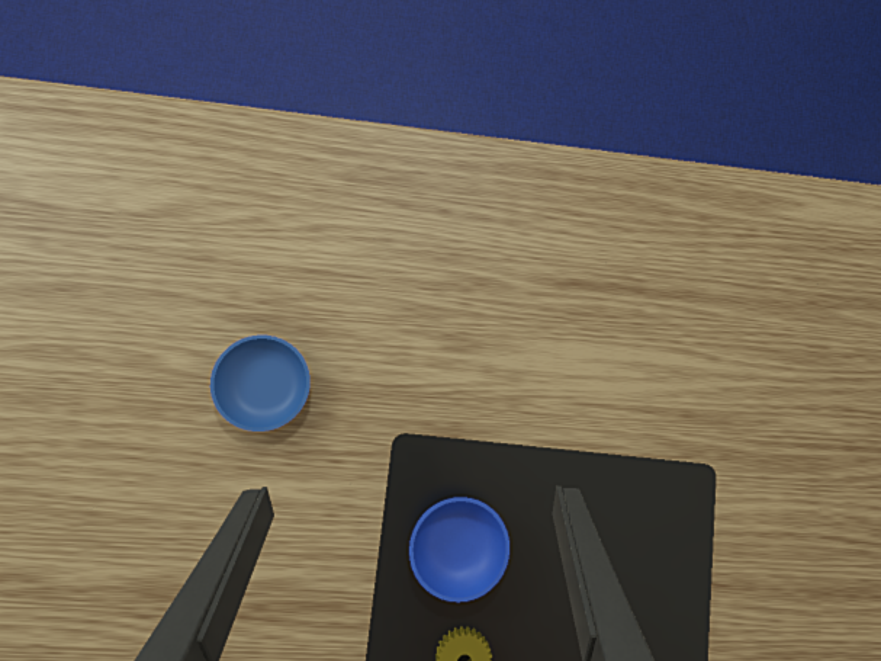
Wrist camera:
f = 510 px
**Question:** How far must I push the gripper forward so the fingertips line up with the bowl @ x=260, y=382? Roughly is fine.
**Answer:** 27 centimeters in the pointing direction.

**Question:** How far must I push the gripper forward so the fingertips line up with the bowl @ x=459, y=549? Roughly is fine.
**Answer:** 20 centimeters in the pointing direction.

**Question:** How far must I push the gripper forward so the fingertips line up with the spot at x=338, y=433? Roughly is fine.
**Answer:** 25 centimeters in the pointing direction.

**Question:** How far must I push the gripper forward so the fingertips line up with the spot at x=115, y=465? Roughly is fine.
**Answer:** 22 centimeters in the pointing direction.

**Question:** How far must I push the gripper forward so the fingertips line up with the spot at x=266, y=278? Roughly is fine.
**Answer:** 33 centimeters in the pointing direction.

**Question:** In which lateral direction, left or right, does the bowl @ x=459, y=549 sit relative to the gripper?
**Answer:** My answer: right.

